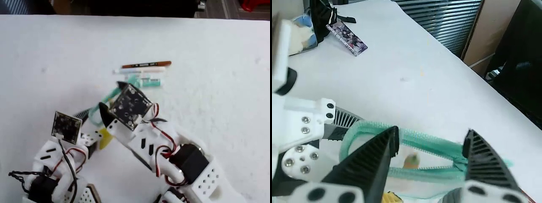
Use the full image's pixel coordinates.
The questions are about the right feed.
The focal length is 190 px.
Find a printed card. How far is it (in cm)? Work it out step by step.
Location: (349, 37)
Opposite edges: (334, 23), (362, 52)
Span in the image = √((362 − 334)² + (52 − 23)²) = 40 px
True span ≈ 9.6 cm
Distance from the camera = focal length × true span / span in the image = 190 × 9.6 / 40 = 45.6 cm
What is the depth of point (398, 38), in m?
0.575
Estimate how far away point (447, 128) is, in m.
0.408
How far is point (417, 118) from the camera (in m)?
0.406
